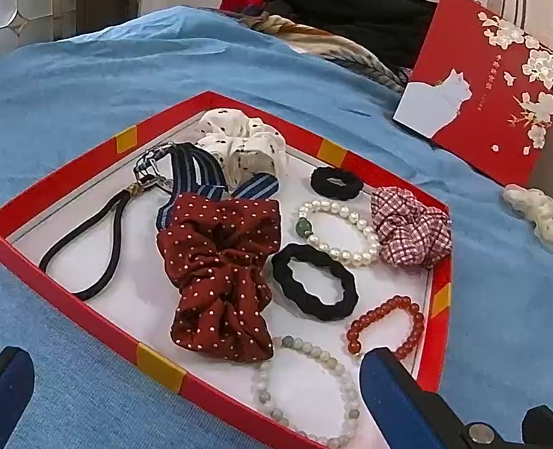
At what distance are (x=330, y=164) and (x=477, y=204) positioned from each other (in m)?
0.20

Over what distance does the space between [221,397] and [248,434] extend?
0.104ft

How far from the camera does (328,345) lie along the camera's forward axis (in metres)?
0.21

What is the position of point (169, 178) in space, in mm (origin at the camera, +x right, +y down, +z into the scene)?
(-79, -35, 282)

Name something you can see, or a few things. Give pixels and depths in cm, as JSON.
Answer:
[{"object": "dark red dotted scrunchie", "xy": [220, 277], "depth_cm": 18.2}, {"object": "checked scrunchie", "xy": [412, 227], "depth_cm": 27.5}, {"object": "red tray", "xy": [87, 311], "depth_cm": 15.9}, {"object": "white scrunchie", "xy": [242, 145], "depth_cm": 27.5}]

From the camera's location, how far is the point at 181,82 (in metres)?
0.46

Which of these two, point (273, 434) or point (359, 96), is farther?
point (359, 96)

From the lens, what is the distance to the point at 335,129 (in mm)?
441

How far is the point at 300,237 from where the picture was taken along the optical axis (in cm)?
27.2

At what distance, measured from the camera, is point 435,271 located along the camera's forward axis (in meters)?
0.28

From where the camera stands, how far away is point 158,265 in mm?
221

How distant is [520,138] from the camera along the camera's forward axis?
484 millimetres

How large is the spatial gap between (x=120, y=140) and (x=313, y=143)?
6.95 inches

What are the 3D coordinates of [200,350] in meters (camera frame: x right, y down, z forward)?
(-0.034, 0.059, 0.171)

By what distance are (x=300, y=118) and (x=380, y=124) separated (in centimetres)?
13.9

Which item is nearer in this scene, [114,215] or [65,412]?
[65,412]

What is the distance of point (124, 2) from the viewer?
37.02 inches
